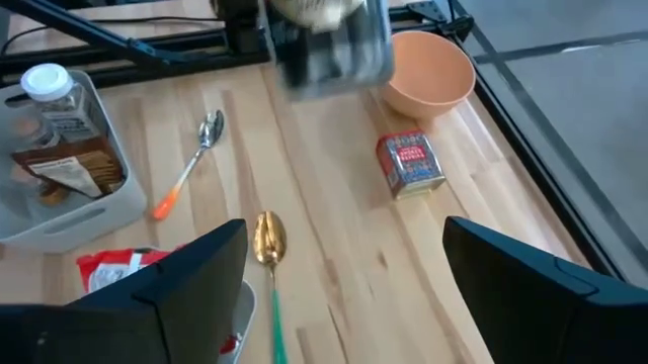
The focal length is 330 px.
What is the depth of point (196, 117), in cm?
48.9
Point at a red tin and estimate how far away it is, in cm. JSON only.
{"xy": [411, 161], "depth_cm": 43.9}
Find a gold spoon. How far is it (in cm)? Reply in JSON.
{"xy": [269, 243], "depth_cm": 39.2}
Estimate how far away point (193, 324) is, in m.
0.07
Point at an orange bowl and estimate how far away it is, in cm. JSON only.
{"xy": [430, 70], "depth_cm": 54.3}
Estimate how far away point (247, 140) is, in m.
0.48
